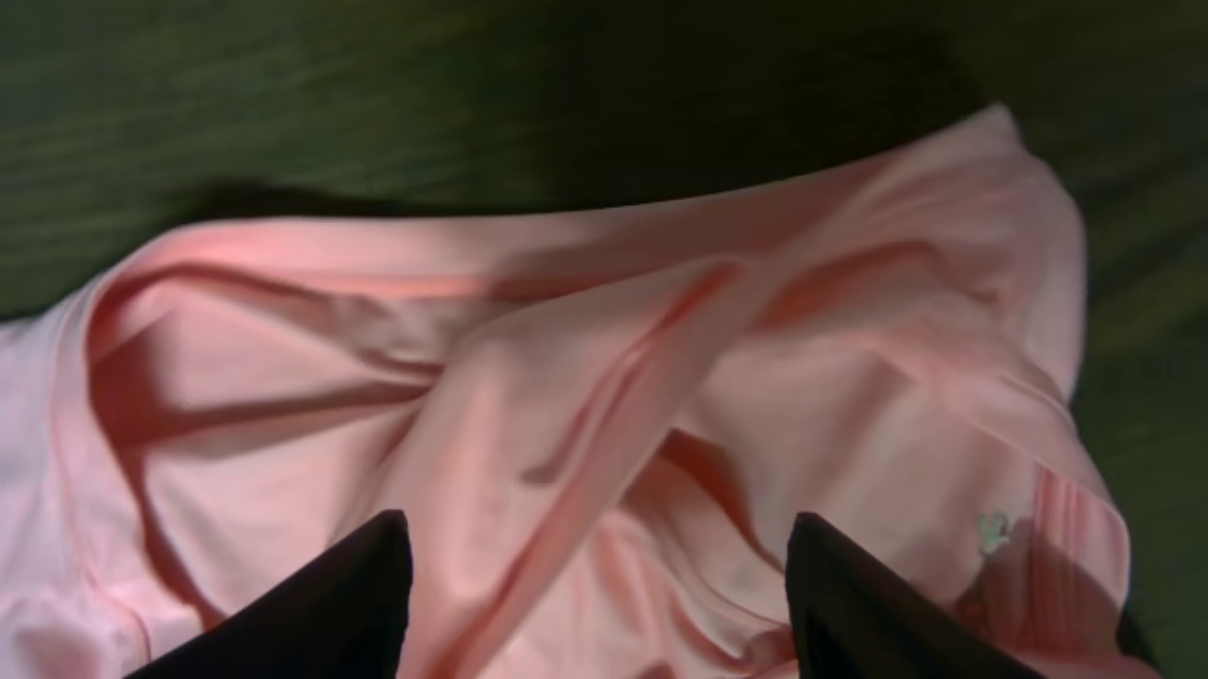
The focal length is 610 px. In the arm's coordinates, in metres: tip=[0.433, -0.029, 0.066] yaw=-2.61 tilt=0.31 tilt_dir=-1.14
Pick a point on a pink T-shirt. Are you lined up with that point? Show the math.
Pink T-shirt: at (601, 383)
Where the gripper would land: (591, 450)
Error right in the picture ≈ 0.002 m
Error up in the picture ≈ 0.016 m
Picture right, in the arm's axes = (cos(yaw), sin(yaw)) = (cos(-2.61), sin(-2.61)) = (-0.862, -0.507)
Picture up, in the arm's axes = (-sin(yaw), cos(yaw)) = (0.507, -0.862)
Move = error right × picture right + error up × picture up = 0.002 × (-0.862, -0.507) + 0.016 × (0.507, -0.862) = (0.006, -0.015) m
Goal = tip + move = (0.433, -0.029) + (0.006, -0.015) = (0.439, -0.044) m
Distance to move = √(0.006² + (-0.015)²) = 0.016 m
Lined up (within 0.02 m)? 0.016 < 0.02, so yes
